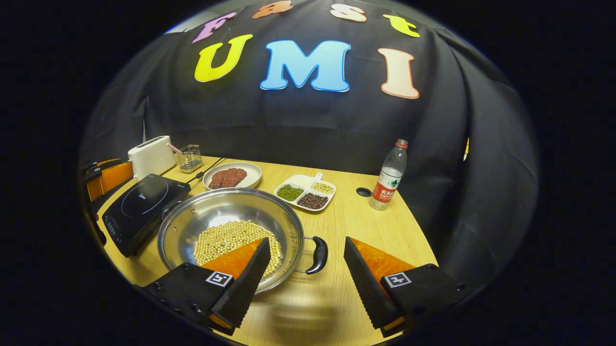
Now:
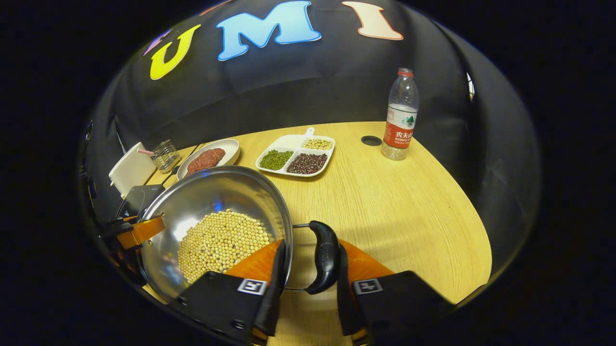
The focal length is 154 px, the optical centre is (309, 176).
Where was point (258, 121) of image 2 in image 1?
[278, 154]
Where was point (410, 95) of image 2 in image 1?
[400, 162]
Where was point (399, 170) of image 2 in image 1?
[378, 217]
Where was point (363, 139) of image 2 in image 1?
[357, 190]
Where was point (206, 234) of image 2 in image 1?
[227, 234]
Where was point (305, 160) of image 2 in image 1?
[312, 198]
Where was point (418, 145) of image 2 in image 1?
[400, 200]
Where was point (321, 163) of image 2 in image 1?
[323, 203]
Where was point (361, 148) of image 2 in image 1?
[354, 197]
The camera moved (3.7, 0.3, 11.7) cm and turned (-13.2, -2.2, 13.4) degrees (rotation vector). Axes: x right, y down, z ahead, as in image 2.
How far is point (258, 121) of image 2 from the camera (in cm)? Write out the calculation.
Same point in image 1: (278, 154)
Lens distortion: too large to triangulate
Estimated depth ≈ 51.6 cm
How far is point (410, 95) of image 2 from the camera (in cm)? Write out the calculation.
Same point in image 1: (400, 162)
Lens distortion: too large to triangulate
Estimated depth ≈ 20.8 cm
